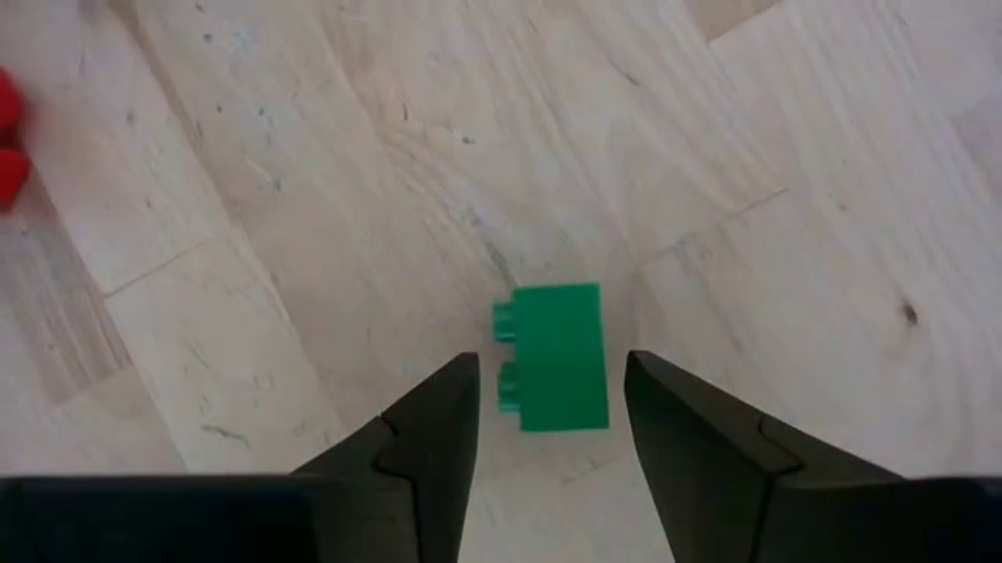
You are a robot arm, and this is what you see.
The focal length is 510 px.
How wide is the studded green brick where the fingers would close on it?
23 mm
distance camera the studded green brick
121 mm
What's the physical length of the studded green brick?
35 mm
